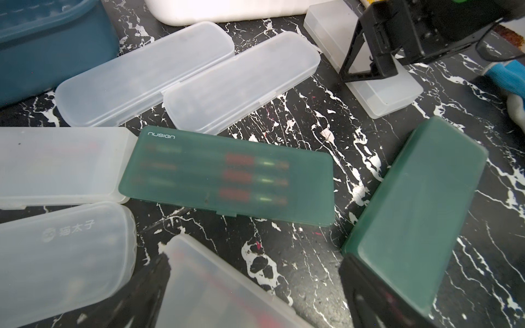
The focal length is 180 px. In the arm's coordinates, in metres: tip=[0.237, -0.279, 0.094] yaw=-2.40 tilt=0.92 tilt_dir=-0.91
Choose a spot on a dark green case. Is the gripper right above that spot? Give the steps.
Dark green case: at (232, 176)
Going straight down, the gripper lands at: (248, 259)
Gap right in the image ≈ -0.018 m
Gap up in the image ≈ 0.068 m
Image right, in the arm's axes = (cos(yaw), sin(yaw)) = (cos(-2.40), sin(-2.40)) = (-0.737, -0.675)
Image up, in the arm's axes = (-sin(yaw), cos(yaw)) = (0.675, -0.737)
Move = gap right * image right + gap up * image up = -0.018 * (-0.737, -0.675) + 0.068 * (0.675, -0.737) = (0.059, -0.038) m
Goal = tip + move = (0.237, -0.279) + (0.059, -0.038) = (0.296, -0.317) m
Length of the move = sqrt(0.059^2 + (-0.038)^2) = 0.070 m
Lined up (within 0.02 m)? 0.070 >= 0.02, so no
